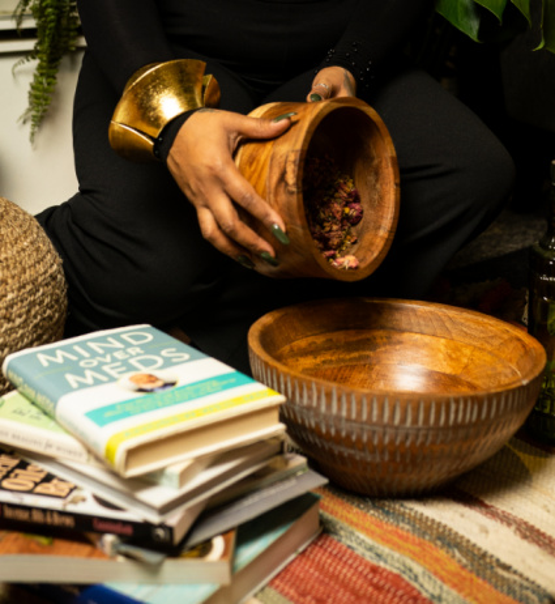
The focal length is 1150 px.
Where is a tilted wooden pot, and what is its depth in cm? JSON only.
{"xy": [350, 156], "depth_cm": 123.8}
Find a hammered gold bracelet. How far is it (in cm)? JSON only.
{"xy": [158, 105], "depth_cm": 119.7}
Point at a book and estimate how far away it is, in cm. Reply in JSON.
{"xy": [141, 398], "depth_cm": 99.9}
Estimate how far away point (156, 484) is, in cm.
96.1
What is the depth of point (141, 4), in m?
1.297
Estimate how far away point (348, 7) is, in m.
1.421
